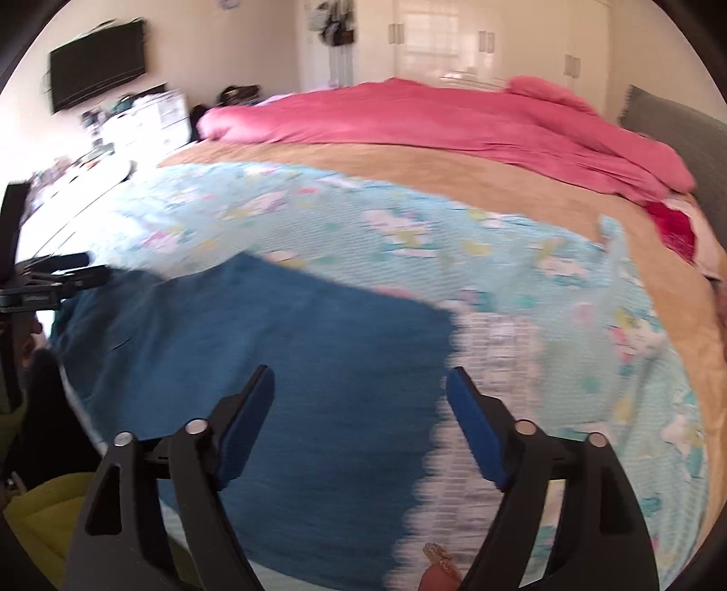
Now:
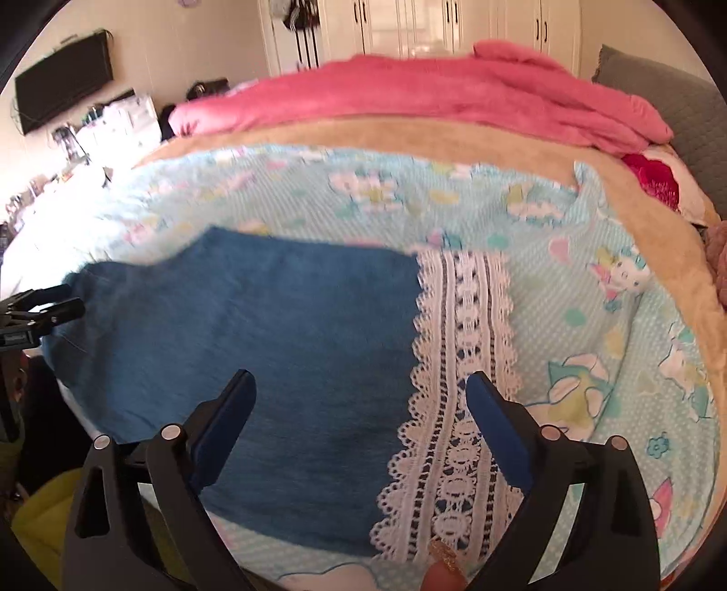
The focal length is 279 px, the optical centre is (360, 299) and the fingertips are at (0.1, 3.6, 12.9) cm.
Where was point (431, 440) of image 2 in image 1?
[448, 496]
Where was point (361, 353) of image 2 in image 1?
[389, 409]
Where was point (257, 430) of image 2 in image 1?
[280, 476]
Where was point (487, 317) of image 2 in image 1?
[512, 383]
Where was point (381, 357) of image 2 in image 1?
[408, 415]
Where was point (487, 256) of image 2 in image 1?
[517, 322]
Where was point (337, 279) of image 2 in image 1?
[371, 330]
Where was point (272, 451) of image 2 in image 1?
[294, 498]
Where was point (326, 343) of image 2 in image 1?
[356, 395]
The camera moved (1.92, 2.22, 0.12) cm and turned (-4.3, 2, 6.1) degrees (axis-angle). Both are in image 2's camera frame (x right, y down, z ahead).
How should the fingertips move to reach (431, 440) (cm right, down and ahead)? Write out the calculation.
In image 1: (448, 496)
Lens distortion: too large to triangulate
Estimated depth: about 13.4 cm
Right of the camera: about 3.9 cm
Down from the camera: about 7.7 cm
From the fingertips = (right, down, depth) - fingertips = (3.9, 7.7, 13.4) - (0.1, 3.6, 12.9) = (3.8, 4.1, 0.5) cm
Between the fingers? no
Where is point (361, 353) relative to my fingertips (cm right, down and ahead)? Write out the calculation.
In image 1: (389, 409)
Lens distortion: too large to triangulate
Estimated depth: about 17.3 cm
Right of the camera = (x - centre x) * depth / focal length = (361 - 360) * 17.3 / 279 = 0.1 cm
Down from the camera = (y - centre y) * depth / focal length = (353 - 299) * 17.3 / 279 = 3.3 cm
From the fingertips = (right, down, depth) - fingertips = (0.1, 3.3, 17.3) - (0.1, 3.6, 12.9) = (0.0, -0.3, 4.4) cm
Between the fingers? no
